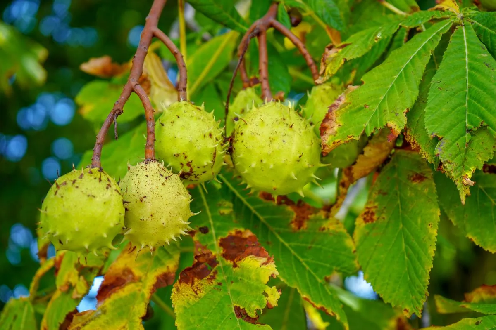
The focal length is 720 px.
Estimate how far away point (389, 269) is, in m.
0.447
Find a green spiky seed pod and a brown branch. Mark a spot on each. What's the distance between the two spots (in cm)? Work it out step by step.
Green spiky seed pod: at (275, 149), depth ≈ 41.4 cm
Brown branch: at (148, 122), depth ≈ 40.2 cm
Offset in the image plane ≈ 7.3 cm
Depth offset = 41.4 − 40.2 = 1.2 cm
Total distance = √(offset in the image plane² + depth offset²) = √(7.3² + 1.2²) = 7.4 cm
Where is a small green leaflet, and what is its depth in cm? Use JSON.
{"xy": [400, 231], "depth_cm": 45.3}
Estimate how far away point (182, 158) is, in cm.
41.0
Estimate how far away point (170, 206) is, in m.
0.390
